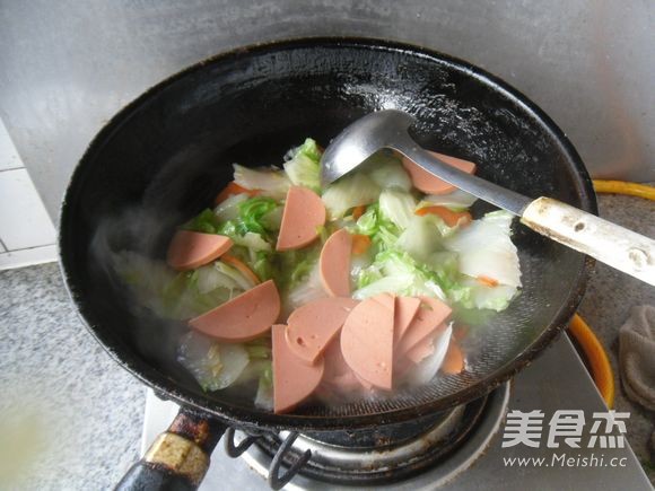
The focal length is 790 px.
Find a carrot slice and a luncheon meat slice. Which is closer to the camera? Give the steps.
Carrot slice: pixel (446, 215), depth: about 55.0 cm
Luncheon meat slice: pixel (370, 341), depth: about 46.0 cm
Depths: 46.0 < 55.0
Closer: luncheon meat slice
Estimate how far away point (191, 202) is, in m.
0.571
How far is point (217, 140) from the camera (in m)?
0.566
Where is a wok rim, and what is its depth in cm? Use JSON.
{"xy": [311, 420], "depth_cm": 39.3}
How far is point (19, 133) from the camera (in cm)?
60.6
